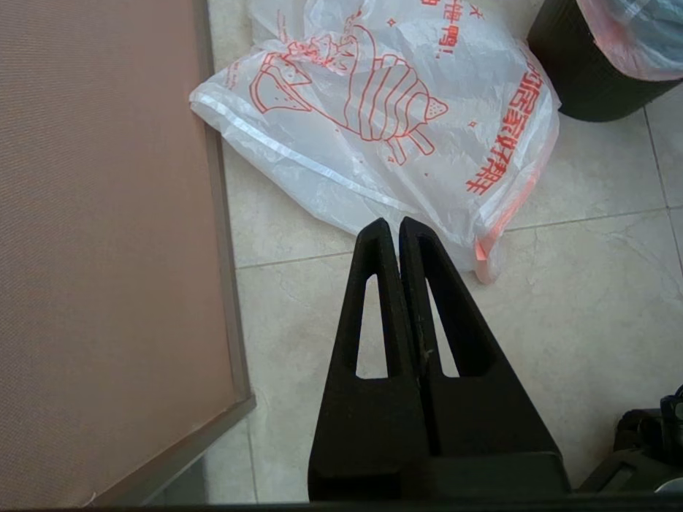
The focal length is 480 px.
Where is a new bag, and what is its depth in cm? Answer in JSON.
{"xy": [386, 111], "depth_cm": 61.9}
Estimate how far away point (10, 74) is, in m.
0.299
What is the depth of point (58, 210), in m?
0.325
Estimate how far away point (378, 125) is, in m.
0.628
